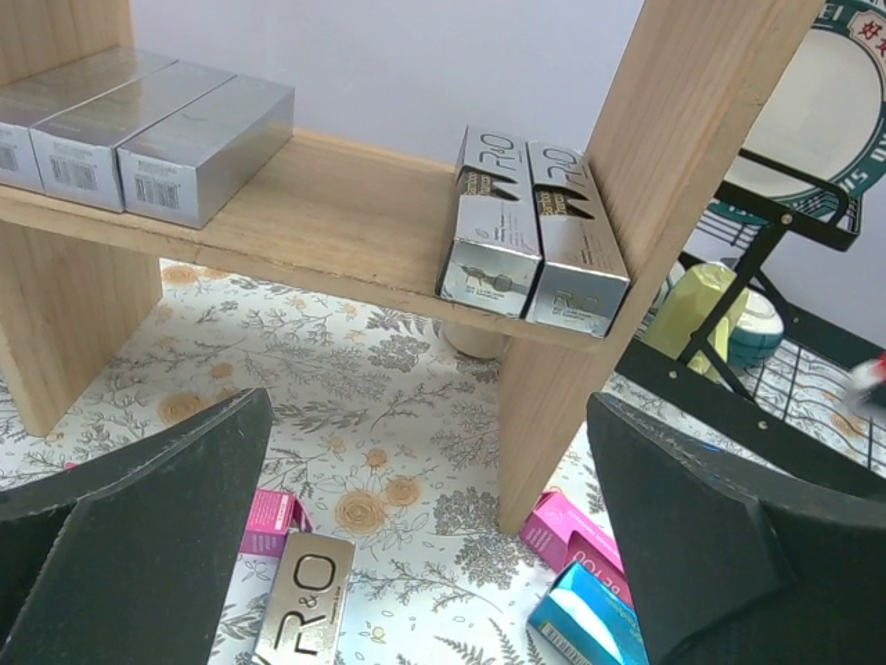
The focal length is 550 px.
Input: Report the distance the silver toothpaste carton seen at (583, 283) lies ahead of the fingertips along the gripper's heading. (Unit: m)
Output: Something like 0.122 meters.
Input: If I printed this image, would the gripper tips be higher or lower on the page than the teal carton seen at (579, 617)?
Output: The gripper tips are higher in the image.
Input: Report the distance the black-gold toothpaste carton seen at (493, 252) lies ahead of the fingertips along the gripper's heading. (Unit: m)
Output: Something like 0.132 meters.
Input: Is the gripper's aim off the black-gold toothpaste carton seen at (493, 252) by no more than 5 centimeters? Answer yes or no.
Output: No.
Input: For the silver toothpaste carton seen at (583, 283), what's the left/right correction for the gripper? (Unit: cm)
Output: 8.0 centimeters to the right, roughly.
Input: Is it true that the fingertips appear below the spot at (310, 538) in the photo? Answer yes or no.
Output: No.
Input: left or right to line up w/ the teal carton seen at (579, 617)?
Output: Should be right.
